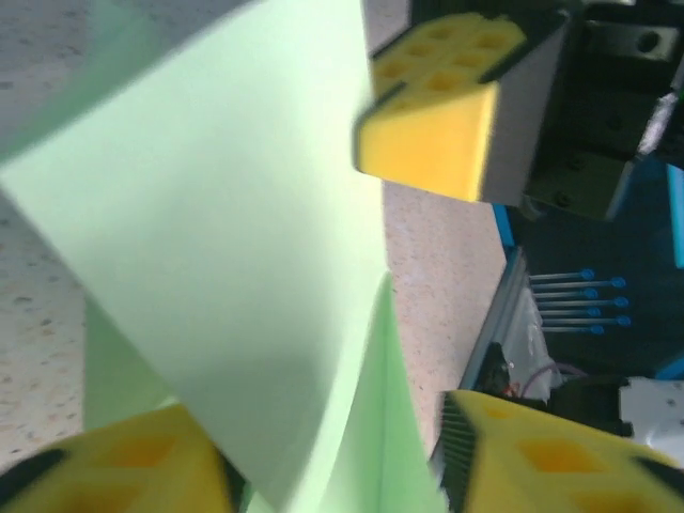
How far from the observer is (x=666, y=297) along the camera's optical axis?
0.595 metres

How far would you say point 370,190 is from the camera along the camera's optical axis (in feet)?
0.425

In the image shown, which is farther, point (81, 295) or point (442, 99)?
point (81, 295)

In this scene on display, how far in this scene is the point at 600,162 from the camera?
0.466 ft

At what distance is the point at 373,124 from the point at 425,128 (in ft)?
0.046

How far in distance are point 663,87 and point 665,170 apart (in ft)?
1.662

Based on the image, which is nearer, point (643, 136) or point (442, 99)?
point (442, 99)

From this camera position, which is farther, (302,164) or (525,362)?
(525,362)

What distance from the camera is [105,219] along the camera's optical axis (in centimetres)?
4.7

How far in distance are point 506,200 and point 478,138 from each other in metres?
0.034

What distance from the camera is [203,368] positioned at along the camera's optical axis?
0.065 meters

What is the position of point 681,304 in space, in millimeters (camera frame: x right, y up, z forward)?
(484, -69, 587)

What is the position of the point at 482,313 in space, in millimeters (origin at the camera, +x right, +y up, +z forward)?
(172, -71, 509)

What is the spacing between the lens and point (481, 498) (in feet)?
0.225

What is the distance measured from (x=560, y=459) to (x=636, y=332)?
0.717 m

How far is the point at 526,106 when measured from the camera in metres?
0.120

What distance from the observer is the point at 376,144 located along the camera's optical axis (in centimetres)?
11.4
